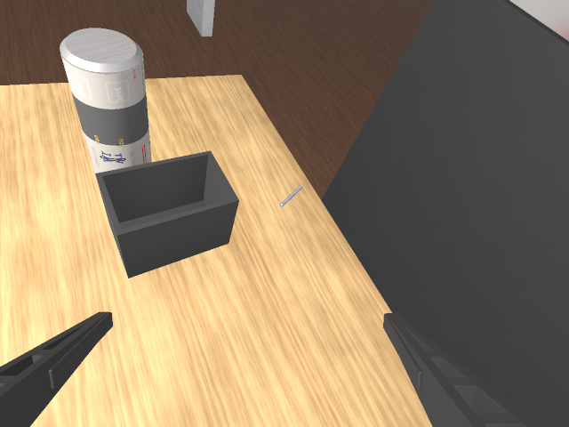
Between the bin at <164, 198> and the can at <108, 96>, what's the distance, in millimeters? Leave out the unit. 99
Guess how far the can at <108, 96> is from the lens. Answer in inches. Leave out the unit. 9.5
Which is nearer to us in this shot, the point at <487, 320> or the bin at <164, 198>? bin at <164, 198>
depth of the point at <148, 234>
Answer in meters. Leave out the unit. 0.243
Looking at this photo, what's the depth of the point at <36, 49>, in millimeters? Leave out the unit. 1554
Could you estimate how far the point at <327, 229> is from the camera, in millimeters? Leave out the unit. 364
